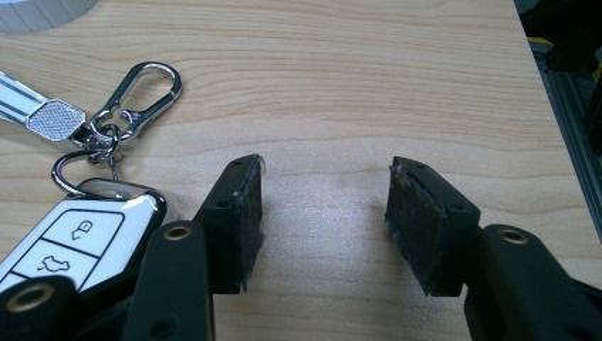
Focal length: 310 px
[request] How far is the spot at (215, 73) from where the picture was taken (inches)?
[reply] 5.7 inches
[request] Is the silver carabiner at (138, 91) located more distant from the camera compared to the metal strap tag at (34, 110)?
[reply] yes
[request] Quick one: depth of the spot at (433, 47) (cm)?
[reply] 15.6 centimeters
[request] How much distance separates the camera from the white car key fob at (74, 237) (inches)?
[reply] 3.4 inches
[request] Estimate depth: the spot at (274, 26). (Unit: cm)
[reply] 16.3 centimeters
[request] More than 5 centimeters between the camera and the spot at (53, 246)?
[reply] yes
